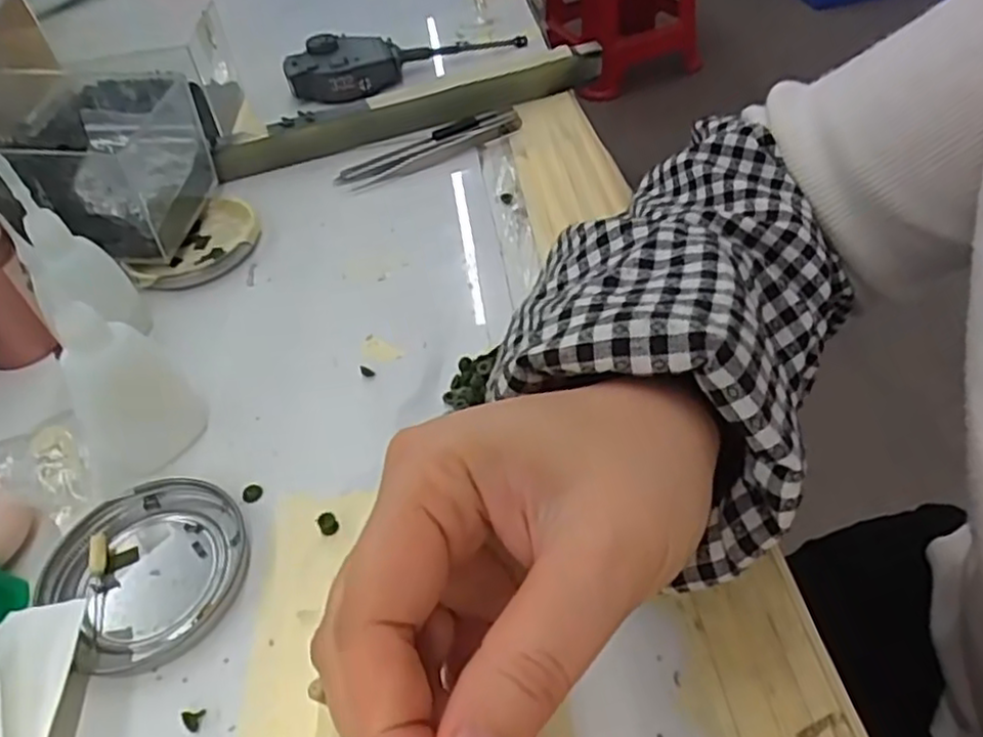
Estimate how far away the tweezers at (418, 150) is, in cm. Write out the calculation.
Edge pixels: (337, 184), (518, 113)
Real size across the line of sight ≈ 13.1 cm
Size in the image = √((518 − 337)² + (184 − 113)²) = 194 px
Focal length ≈ 720 px
Depth = focal length × real size ÷ size in the image = 720 × 13.1 ÷ 194 = 48.6 cm
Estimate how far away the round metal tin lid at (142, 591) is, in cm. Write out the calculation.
Edge pixels: (35, 605), (213, 484)
Real size across the line of sight ≈ 8.5 cm
Size in the image = √((213 − 35)² + (605 − 484)²) = 215 px
Depth = focal length × real size ÷ size in the image = 720 × 8.5 ÷ 215 = 28.5 cm
